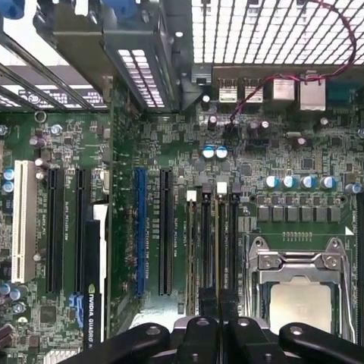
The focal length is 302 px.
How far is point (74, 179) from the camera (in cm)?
22.3
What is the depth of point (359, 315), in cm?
21.5
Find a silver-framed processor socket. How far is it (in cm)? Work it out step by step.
Pixel: (298, 296)
Edges: (244, 285), (351, 289)
Span in the image = √((351 − 244)² + (289 − 285)²) = 107 px
Physical span ≈ 7.9 cm
Distance = focal length × physical span ÷ span in the image = 302 × 7.9 ÷ 107 = 22.3 cm
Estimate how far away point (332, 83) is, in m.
0.211
